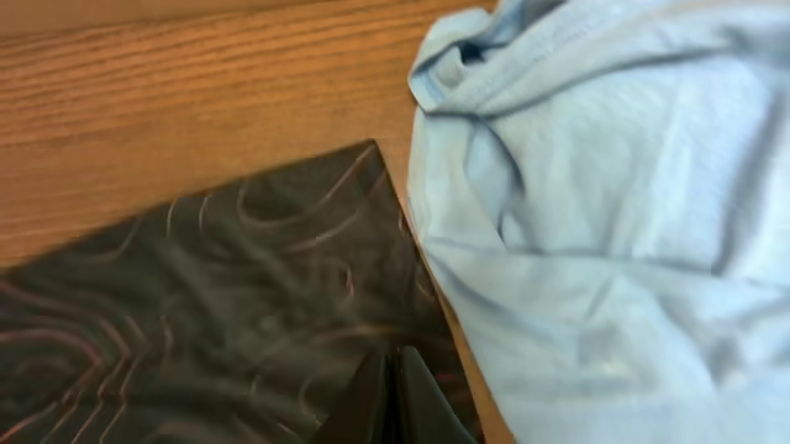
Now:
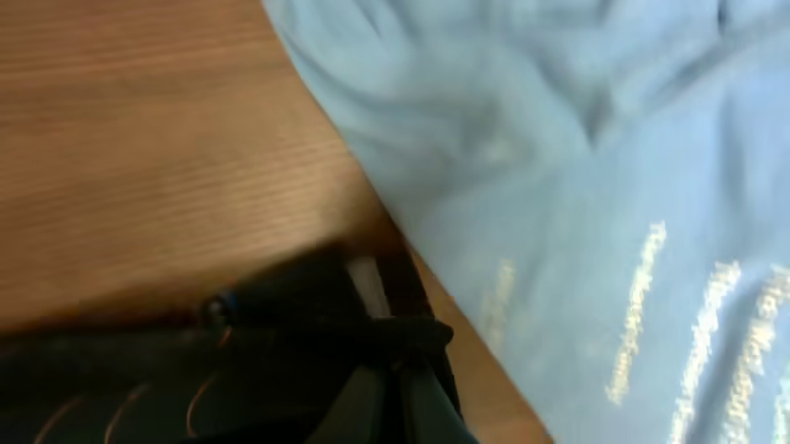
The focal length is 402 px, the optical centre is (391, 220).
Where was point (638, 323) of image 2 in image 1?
out of view
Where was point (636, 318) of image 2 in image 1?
out of view
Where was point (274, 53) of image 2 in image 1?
[408, 246]
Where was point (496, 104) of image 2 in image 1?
[616, 328]
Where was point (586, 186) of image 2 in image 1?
[710, 422]
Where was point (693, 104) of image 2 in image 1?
out of view
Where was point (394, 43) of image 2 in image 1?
[520, 259]
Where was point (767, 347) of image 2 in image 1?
out of view
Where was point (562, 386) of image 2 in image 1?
out of view
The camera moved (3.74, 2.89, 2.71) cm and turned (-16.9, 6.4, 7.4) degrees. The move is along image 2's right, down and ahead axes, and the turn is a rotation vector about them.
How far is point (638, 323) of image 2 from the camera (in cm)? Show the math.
In image 1: out of view, so can't triangulate
Depth by eye ≈ 18.3 cm
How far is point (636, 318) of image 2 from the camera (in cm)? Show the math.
In image 1: out of view, so can't triangulate
Depth by eye ≈ 18.3 cm
